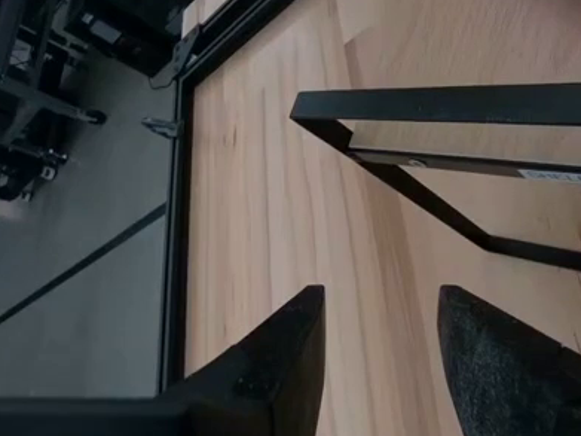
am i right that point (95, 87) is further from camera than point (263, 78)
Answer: yes
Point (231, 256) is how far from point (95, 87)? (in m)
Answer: approx 3.86 m
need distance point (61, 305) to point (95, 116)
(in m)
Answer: 1.36 m
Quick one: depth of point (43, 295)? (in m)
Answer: Depth: 3.32 m.
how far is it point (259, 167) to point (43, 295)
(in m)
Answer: Around 3.27 m.
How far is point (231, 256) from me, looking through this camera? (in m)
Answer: 0.49 m or so.
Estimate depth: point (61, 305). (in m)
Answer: The camera is 3.05 m from point (61, 305).
